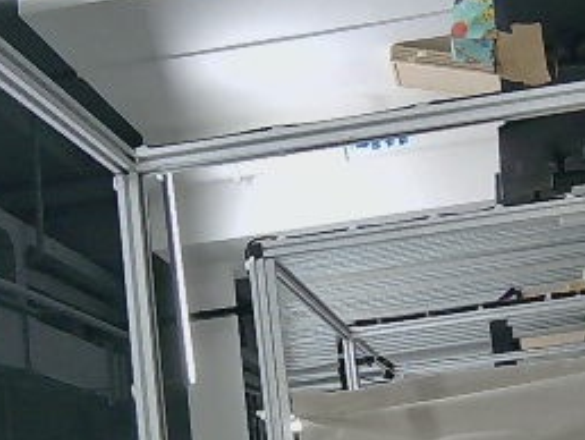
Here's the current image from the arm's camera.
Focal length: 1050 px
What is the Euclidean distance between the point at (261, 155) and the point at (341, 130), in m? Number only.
0.12
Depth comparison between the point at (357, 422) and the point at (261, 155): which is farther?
point at (357, 422)
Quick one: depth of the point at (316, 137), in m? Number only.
1.46
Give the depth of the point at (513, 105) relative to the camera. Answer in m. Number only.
1.40
